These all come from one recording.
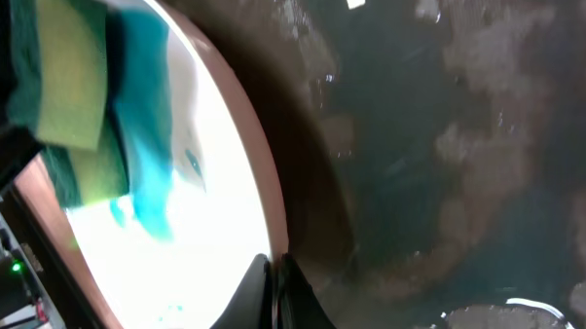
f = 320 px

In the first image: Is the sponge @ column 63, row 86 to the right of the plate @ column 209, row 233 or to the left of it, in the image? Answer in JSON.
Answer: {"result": "left"}
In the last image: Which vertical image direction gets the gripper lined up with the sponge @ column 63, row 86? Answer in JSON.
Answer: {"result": "up"}
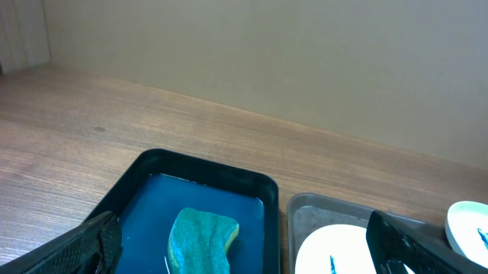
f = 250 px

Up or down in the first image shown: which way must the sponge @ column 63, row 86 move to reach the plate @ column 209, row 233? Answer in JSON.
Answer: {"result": "down"}
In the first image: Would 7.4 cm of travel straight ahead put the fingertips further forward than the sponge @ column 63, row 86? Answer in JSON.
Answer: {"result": true}
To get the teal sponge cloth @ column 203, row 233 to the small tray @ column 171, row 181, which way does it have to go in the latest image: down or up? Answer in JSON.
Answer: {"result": "up"}
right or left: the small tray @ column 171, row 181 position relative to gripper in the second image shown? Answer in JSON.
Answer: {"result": "left"}
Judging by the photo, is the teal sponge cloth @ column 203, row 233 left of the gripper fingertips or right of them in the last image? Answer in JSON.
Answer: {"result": "left"}
